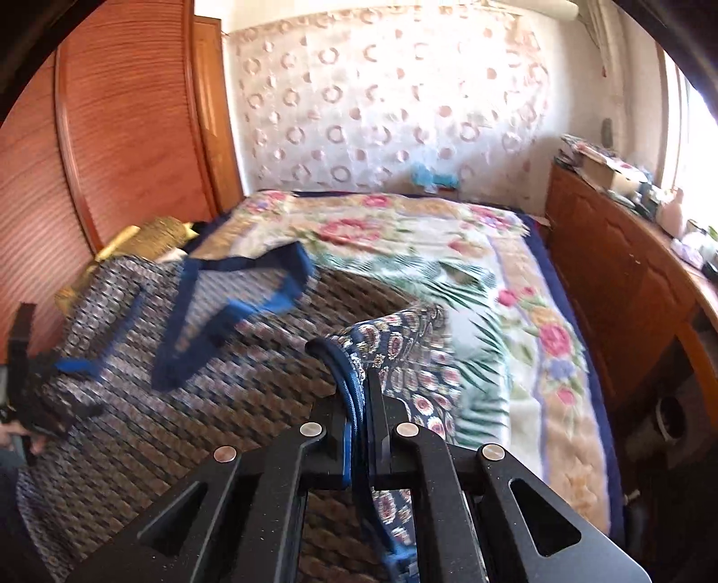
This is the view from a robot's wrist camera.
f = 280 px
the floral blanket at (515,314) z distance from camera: 68.8 centimetres.
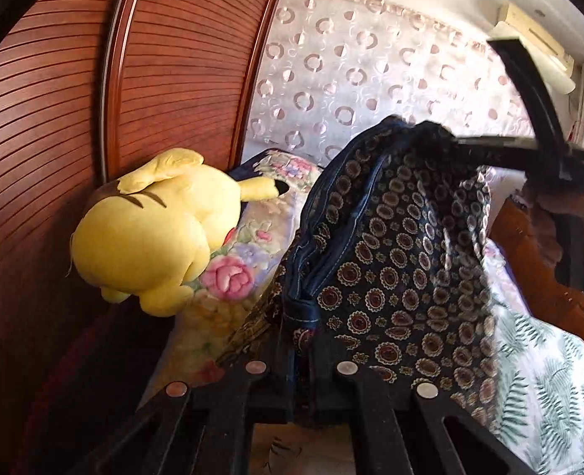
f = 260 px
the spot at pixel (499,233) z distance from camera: 169.7 centimetres.
